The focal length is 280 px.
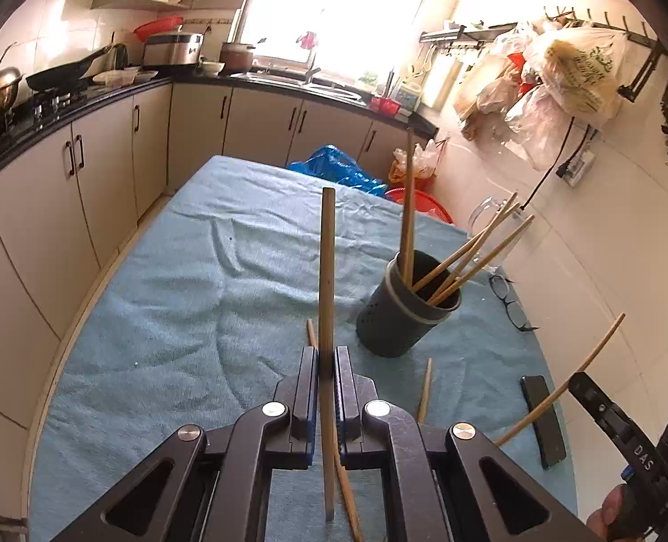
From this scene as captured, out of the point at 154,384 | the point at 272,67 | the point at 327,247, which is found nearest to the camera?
the point at 327,247

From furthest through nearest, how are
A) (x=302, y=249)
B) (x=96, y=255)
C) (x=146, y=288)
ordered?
(x=96, y=255)
(x=302, y=249)
(x=146, y=288)

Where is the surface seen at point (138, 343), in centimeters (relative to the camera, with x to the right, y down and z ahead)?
(-18.7, 6.8, 20.9)

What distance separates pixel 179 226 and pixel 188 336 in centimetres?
17.7

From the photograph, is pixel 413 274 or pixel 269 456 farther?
pixel 413 274

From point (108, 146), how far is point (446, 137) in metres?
1.514

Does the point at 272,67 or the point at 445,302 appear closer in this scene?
the point at 445,302

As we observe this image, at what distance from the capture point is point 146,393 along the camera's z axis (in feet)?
0.598

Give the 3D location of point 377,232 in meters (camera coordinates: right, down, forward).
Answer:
(0.078, -0.069, 0.490)

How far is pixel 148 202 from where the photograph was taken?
1282mm

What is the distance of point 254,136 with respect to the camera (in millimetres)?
1298

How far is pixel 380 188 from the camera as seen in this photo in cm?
76.9

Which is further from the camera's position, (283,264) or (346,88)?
(346,88)

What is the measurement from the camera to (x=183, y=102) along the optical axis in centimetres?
110.8

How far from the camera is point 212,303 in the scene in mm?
274

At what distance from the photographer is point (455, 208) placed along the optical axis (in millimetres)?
1037

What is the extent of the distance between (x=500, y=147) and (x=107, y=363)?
1.154 meters

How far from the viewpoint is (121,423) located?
15.2cm

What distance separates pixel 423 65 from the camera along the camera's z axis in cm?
132.5

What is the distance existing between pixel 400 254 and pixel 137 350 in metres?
0.272

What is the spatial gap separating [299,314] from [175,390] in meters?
0.159

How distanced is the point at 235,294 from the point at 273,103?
1.259m

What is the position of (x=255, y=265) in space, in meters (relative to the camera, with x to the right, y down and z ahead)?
(-0.098, -0.007, 0.335)
